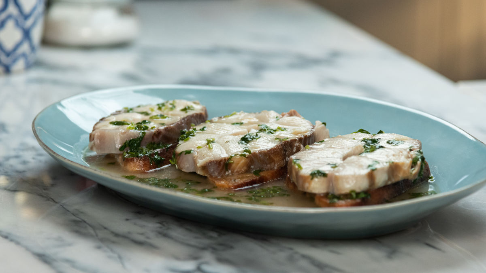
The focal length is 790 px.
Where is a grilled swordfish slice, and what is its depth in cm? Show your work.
Location: (244, 146)
Edge pixels: (174, 161), (327, 130)
Span in pixels = sqrt((327 - 174)**2 + (161 - 130)**2) = 156 px
Physical span ~ 10.0 cm
Distance from the camera = focal length * physical span / span in pixels = 790 * 10.0 / 156 = 50.6 cm
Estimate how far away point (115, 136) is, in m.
0.525
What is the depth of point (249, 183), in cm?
48.9
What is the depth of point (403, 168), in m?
0.453
